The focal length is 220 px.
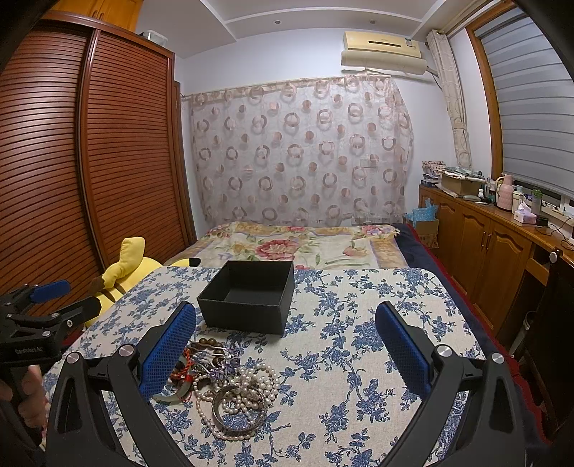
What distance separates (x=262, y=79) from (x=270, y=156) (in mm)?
874

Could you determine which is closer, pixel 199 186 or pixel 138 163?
pixel 138 163

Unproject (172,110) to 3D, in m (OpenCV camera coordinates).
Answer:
(-0.763, -0.884, 1.152)

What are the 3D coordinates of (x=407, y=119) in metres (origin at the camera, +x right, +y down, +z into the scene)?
(1.220, -1.228, 1.715)

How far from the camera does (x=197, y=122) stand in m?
2.039

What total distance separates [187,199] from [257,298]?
206.9 centimetres

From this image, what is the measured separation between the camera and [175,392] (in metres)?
0.205

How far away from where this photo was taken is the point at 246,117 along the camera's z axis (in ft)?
6.491

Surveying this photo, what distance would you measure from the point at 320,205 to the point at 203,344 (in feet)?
6.763

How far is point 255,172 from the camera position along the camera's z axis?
2179 mm

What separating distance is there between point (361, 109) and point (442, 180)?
1022mm

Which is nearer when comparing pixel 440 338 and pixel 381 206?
pixel 440 338

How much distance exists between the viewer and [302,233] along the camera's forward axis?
58.81 inches

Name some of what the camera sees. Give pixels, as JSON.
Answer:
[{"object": "jade bangle", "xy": [169, 396]}]

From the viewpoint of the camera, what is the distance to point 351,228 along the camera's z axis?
1505 millimetres

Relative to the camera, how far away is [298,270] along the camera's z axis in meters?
0.470

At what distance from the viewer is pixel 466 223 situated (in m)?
1.181

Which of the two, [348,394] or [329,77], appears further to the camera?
[329,77]
